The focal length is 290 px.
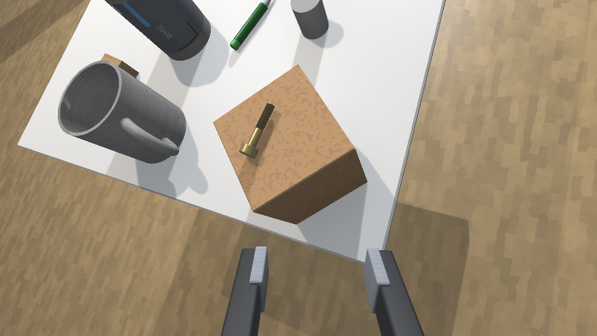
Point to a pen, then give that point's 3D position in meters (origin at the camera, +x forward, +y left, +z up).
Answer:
(250, 24), at (0.328, 0.055, 0.164)

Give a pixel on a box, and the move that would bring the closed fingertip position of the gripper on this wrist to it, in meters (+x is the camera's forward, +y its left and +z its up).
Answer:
(290, 150), offset (0.034, 0.014, 0.058)

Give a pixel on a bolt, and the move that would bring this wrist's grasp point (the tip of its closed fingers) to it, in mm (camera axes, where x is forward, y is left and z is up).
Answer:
(256, 133), offset (36, 35, 69)

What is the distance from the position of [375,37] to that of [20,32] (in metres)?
2.47

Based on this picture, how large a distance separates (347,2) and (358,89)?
106mm

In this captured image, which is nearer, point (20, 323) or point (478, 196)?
point (478, 196)

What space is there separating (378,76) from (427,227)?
646mm

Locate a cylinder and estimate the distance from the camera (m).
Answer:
[311, 18], 0.278 m

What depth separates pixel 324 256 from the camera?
0.86 metres

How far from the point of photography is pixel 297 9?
0.900ft

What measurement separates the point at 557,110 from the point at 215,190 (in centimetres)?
94.0

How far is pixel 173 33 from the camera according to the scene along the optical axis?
1.044ft

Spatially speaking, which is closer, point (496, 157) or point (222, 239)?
point (496, 157)

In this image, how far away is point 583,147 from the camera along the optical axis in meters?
0.73

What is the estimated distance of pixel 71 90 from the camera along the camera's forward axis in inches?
10.87

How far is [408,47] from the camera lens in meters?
0.27

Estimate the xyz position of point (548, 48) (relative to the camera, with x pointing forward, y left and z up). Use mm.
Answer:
(824, -722, 345)

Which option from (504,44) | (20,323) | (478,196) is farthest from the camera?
(20,323)

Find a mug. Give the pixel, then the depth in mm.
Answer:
[127,108], 256 mm

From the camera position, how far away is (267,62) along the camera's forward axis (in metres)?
0.32

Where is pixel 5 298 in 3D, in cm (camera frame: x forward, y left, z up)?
(121.4, 124.5, -55.2)

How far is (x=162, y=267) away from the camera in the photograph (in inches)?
40.12
